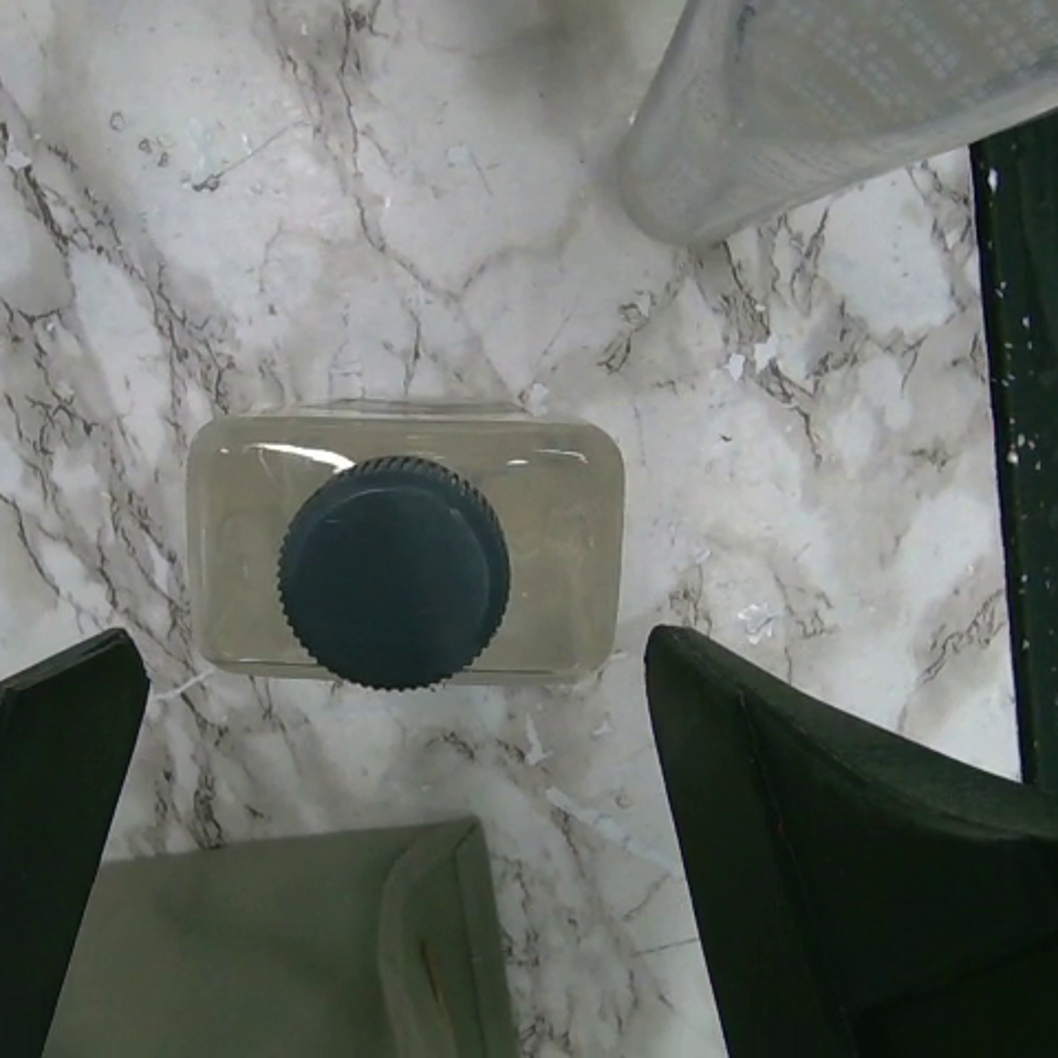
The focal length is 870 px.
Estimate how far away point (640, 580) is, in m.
0.310
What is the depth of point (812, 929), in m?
0.087
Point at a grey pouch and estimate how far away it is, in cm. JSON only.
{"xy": [869, 100], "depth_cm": 15.7}
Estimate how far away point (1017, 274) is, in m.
0.286
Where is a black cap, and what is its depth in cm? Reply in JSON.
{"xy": [395, 574], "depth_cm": 12.5}
